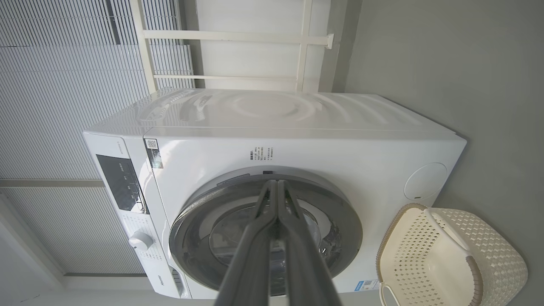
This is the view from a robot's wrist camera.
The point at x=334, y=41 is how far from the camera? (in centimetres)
111.1 cm.
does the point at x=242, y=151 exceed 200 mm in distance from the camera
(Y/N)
Y.
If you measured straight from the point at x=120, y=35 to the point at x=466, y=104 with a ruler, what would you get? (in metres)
1.586 m.
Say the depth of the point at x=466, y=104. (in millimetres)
469 mm.
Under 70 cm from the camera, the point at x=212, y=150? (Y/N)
Y.
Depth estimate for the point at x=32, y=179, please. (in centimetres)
155.9 cm.
